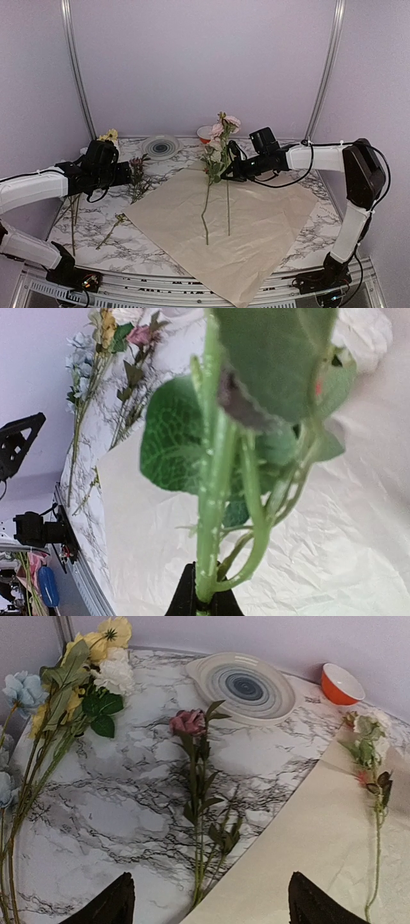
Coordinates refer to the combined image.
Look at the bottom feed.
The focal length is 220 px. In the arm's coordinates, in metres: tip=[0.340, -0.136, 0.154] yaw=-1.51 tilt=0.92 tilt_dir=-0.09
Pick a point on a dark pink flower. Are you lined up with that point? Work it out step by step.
Dark pink flower: pixel (188, 723)
Where the gripper would land, going straight down: (186, 882)
Gap right in the image ≈ -0.008 m
Gap up in the image ≈ 0.183 m
Image right, in the arm's axes = (cos(yaw), sin(yaw)) = (cos(-1.51), sin(-1.51)) = (0.061, -0.998)
Image up, in the arm's axes = (-sin(yaw), cos(yaw)) = (0.998, 0.061)
Move = gap right × image right + gap up × image up = -0.008 × (0.061, -0.998) + 0.183 × (0.998, 0.061) = (0.182, 0.019) m
Target = tip + move = (0.340, -0.136) + (0.182, 0.019) = (0.522, -0.117) m
Length of the move = √(0.182² + 0.019²) = 0.183 m
Lined up (within 0.02 m)? 0.183 ≥ 0.02, so no
